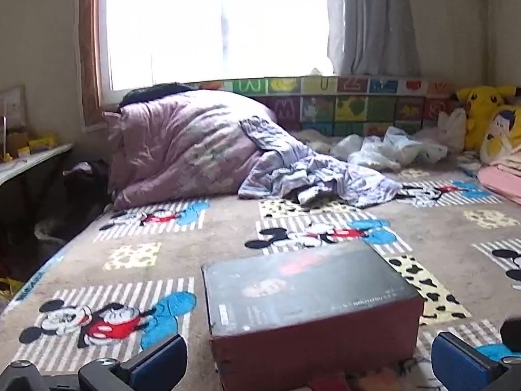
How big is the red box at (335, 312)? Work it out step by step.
Actual size: about 27.3 cm
Endpoints: (210, 333), (422, 298)
Size in the image = sqrt((422 - 210)^2 + (333 - 298)^2) = 215 px
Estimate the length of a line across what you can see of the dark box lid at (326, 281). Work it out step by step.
Actual size: about 27.1 cm
Endpoints: (207, 302), (394, 270)
Size in the image = sqrt((394 - 207)^2 + (302 - 270)^2) = 190 px
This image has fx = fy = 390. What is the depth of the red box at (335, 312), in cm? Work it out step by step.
Distance from the camera = focal length * actual size / size in the image = 390 * 27.3 / 215 = 49.5 cm
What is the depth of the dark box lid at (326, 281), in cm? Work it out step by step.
Distance from the camera = focal length * actual size / size in the image = 390 * 27.1 / 190 = 55.6 cm
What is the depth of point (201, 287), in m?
0.75
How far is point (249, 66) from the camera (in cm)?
179.0
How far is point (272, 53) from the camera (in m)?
1.78
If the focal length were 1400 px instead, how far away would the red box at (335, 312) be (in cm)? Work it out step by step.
Distance from the camera = focal length * actual size / size in the image = 1400 * 27.3 / 215 = 177.8 cm
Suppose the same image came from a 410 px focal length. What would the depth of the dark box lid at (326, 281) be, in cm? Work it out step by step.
Distance from the camera = focal length * actual size / size in the image = 410 * 27.1 / 190 = 58.5 cm
